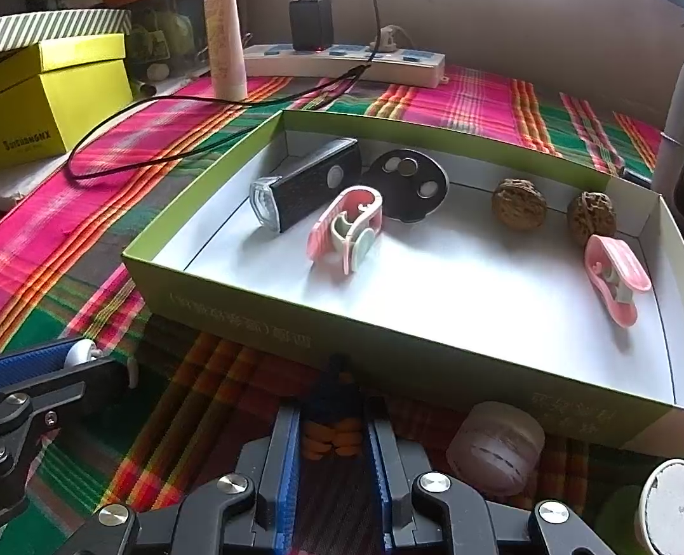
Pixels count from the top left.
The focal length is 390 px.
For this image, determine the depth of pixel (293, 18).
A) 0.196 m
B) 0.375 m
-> B
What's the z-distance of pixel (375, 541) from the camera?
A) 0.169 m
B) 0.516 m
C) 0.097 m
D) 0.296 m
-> C
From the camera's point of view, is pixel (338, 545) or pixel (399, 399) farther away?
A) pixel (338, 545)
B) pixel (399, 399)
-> B
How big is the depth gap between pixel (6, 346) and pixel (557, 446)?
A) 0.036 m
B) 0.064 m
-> A
